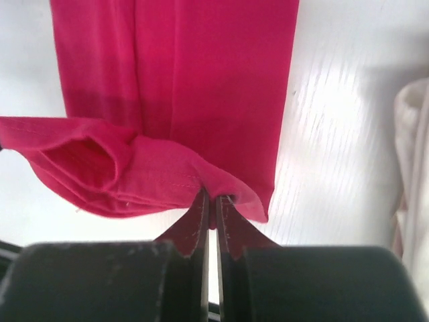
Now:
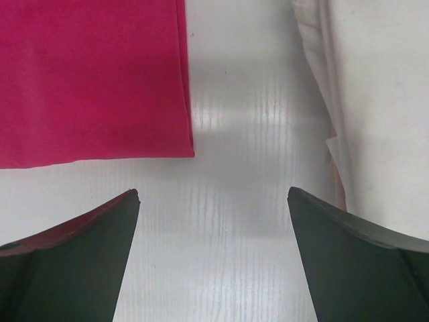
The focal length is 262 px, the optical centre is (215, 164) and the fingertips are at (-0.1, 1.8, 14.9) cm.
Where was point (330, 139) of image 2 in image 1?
[401, 212]
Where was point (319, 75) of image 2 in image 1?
[405, 167]
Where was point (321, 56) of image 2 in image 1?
[410, 156]
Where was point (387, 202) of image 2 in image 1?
out of view
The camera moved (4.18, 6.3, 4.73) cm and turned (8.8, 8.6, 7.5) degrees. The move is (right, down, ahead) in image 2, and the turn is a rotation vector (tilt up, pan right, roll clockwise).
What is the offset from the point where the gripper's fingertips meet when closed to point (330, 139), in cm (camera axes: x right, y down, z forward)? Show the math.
In image 1: (401, 212)
Lens distortion: small
With the camera's turn undone = (401, 212) rotated by (-8.8, -8.6, -7.5) degrees = (359, 227)
Shift in y = 227 − 139 = 88 px
Pixels from centre = 227 − 164 = 63 px
Depth = (focal length × move down − pixels from centre × move ahead) / shift = (262 × 6.3 − 63 × 4.73) / 88 = (1650.6 − 297.99) / 88 = 1352.61 / 88 = 15.4 cm
Right of the camera = (x − centre x) × depth / focal length = (330 − 215) × 15.4 / 262 = 6.8 cm
Down from the camera = (y − centre y) × depth / focal length = (139 − 164) × 15.4 / 262 = -1.5 cm
From the fingertips = (right, down, depth) − fingertips = (6.8, -1.5, 15.4) − (-0.1, 1.8, 14.9) = (6.9, -3.3, 0.5) cm
Is that point where the fingertips would close? no
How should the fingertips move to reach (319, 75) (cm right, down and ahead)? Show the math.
In image 1: (405, 167)
Lens distortion: small
With the camera's turn undone = (405, 167) rotated by (-8.8, -8.6, -7.5) degrees = (353, 185)
Shift in y = 185 − 75 = 110 px
Pixels from centre = 185 − 164 = 21 px
Depth = (focal length × move down − pixels from centre × move ahead) / shift = (262 × 6.3 − 21 × 4.73) / 110 = (1650.6 − 99.33) / 110 = 1551.27 / 110 = 14.1 cm
Right of the camera = (x − centre x) × depth / focal length = (319 − 215) × 14.1 / 262 = 5.6 cm
Down from the camera = (y − centre y) × depth / focal length = (75 − 164) × 14.1 / 262 = -4.8 cm
From the fingertips = (right, down, depth) − fingertips = (5.6, -4.8, 14.1) − (-0.1, 1.8, 14.9) = (5.7, -6.6, -0.8) cm
Is that point where the fingertips would close? no
